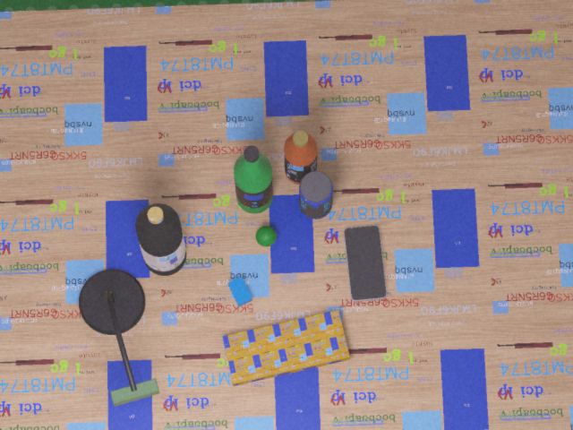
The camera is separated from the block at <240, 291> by 4.51 m.
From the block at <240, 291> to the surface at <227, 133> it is 0.34 m.
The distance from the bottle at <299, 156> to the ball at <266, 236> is 0.19 m.
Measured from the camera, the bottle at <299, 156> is 4.43 m away.
